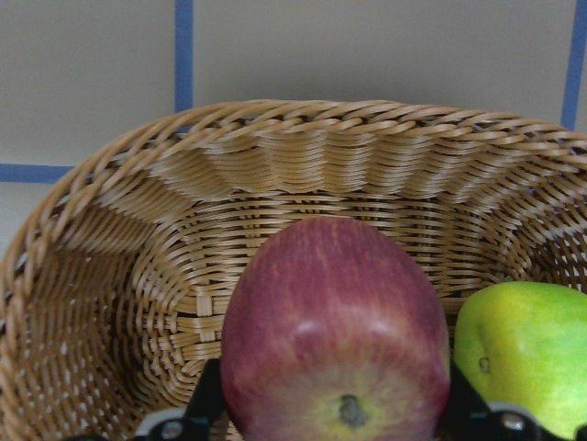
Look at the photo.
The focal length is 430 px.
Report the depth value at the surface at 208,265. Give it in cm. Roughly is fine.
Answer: 25 centimeters.
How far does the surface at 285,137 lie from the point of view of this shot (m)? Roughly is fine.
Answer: I'd estimate 0.19 meters.
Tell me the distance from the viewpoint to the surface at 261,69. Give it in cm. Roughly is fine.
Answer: It's 24 centimeters away.
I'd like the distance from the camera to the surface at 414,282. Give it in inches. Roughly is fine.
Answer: I'd estimate 5 inches.
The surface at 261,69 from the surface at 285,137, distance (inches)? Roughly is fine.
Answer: They're about 3 inches apart.
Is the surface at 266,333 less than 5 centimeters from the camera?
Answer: no
